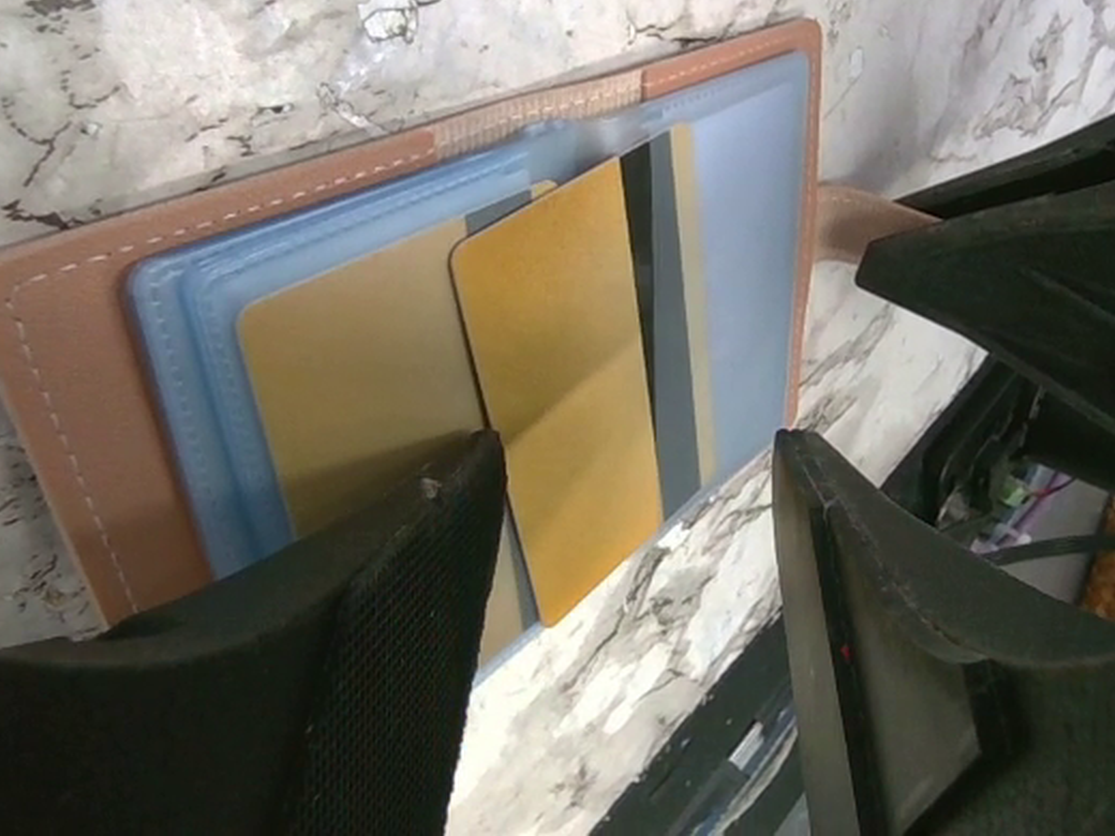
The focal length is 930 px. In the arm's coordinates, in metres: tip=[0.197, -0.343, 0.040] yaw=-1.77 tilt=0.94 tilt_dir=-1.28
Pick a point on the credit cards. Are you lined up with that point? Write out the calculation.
Credit cards: at (562, 376)
Where the gripper would land if it went straight down: (543, 403)
Error right in the image ≈ 0.005 m
Error up in the image ≈ 0.003 m
Image right, in the arm's axes = (cos(yaw), sin(yaw)) = (cos(-1.77), sin(-1.77)) = (-0.198, -0.980)
Image up, in the arm's axes = (-sin(yaw), cos(yaw)) = (0.980, -0.198)
Move = error right · image right + error up · image up = 0.005 · (-0.198, -0.980) + 0.003 · (0.980, -0.198) = (0.002, -0.005) m
Goal = tip + move = (0.197, -0.343) + (0.002, -0.005) = (0.199, -0.348) m
Distance to move = √(0.002² + (-0.005)²) = 0.005 m
Lined up (within 0.02 m)? 0.005 < 0.02, so yes
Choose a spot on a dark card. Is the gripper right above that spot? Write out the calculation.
Dark card: at (640, 236)
Where the gripper would land if it went straight down: (543, 403)
Error right in the image ≈ 0.026 m
Error up in the image ≈ 0.024 m
Image right, in the arm's axes = (cos(yaw), sin(yaw)) = (cos(-1.77), sin(-1.77)) = (-0.198, -0.980)
Image up, in the arm's axes = (-sin(yaw), cos(yaw)) = (0.980, -0.198)
Move = error right · image right + error up · image up = 0.026 · (-0.198, -0.980) + 0.024 · (0.980, -0.198) = (0.018, -0.030) m
Goal = tip + move = (0.197, -0.343) + (0.018, -0.030) = (0.215, -0.373) m
Distance to move = √(0.018² + (-0.030)²) = 0.035 m
Lined up (within 0.02 m)? 0.035 ≥ 0.02, so no
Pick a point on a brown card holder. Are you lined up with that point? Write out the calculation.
Brown card holder: at (54, 386)
Where the gripper would land if it went straight down: (543, 403)
Error right in the image ≈ -0.067 m
Error up in the image ≈ 0.033 m
Image right, in the arm's axes = (cos(yaw), sin(yaw)) = (cos(-1.77), sin(-1.77)) = (-0.198, -0.980)
Image up, in the arm's axes = (-sin(yaw), cos(yaw)) = (0.980, -0.198)
Move = error right · image right + error up · image up = -0.067 · (-0.198, -0.980) + 0.033 · (0.980, -0.198) = (0.046, 0.059) m
Goal = tip + move = (0.197, -0.343) + (0.046, 0.059) = (0.243, -0.284) m
Distance to move = √(0.046² + 0.059²) = 0.075 m
Lined up (within 0.02 m)? 0.075 ≥ 0.02, so no
